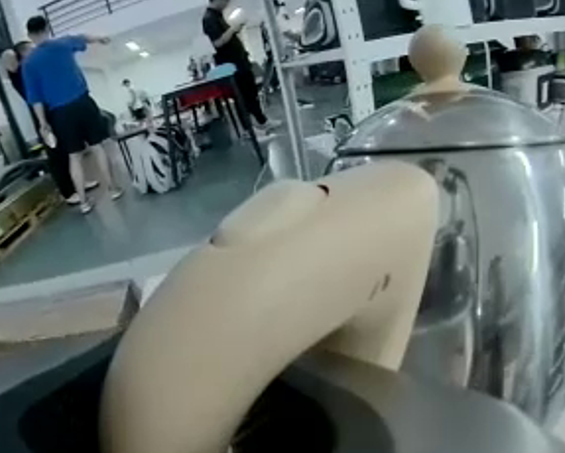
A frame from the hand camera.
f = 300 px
- point (105,257) distance to camera (m): 1.48
- point (319,91) depth (from camera) (m): 4.85
- point (111,18) depth (m): 4.72
- more distant: point (130,205) or point (428,16): point (130,205)
